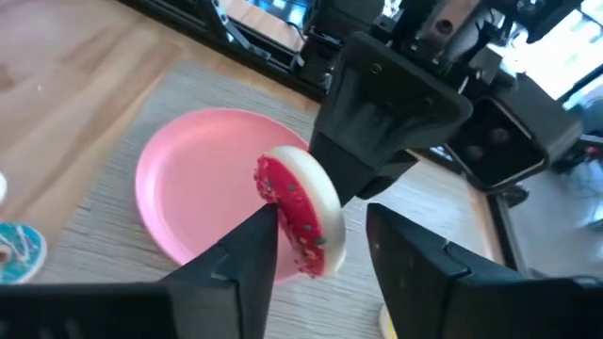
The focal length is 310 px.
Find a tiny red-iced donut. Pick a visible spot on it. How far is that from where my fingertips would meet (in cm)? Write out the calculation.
Where the fingertips would meet: at (330, 222), depth: about 10.9 cm
Tiny red-iced donut: at (296, 186), depth: about 10.6 cm
Forward = object depth - fingertip depth = 10.6 - 10.9 = -0.3 cm
Right of the fingertips: about -1.2 cm
Down from the fingertips: about -1.3 cm
Distance = sqrt(forward^2 + right^2 + down^2) = sqrt((-0.3)^2 + (-1.2)^2 + (-1.3)^2) = 1.8 cm
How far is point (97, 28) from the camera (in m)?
0.371
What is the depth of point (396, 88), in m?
0.122
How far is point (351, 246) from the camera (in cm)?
34.6
